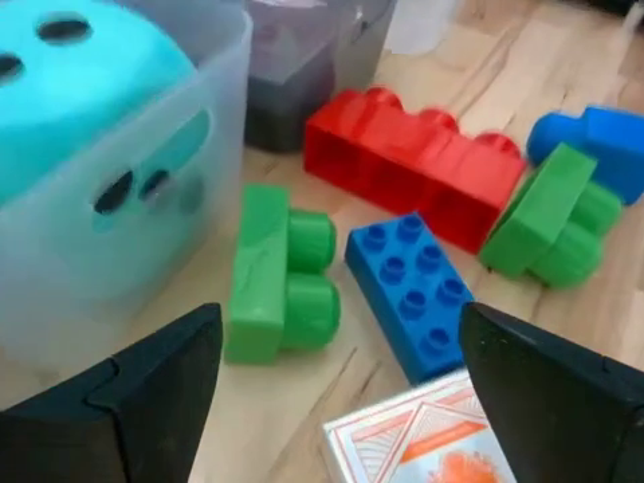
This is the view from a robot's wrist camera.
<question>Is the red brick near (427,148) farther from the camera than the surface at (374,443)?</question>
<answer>Yes</answer>
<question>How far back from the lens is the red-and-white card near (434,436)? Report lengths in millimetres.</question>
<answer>Its depth is about 131mm.</answer>
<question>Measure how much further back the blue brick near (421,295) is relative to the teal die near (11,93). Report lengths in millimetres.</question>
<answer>It's 45mm deeper.</answer>
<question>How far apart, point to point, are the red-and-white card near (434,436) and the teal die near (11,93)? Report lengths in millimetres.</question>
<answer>That's roughly 154mm.</answer>
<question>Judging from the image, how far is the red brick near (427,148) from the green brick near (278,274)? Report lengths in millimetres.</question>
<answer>Somewhere around 96mm.</answer>
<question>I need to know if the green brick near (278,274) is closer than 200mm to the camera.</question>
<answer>Yes</answer>
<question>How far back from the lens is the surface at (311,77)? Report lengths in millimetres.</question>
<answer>The depth is 217mm.</answer>
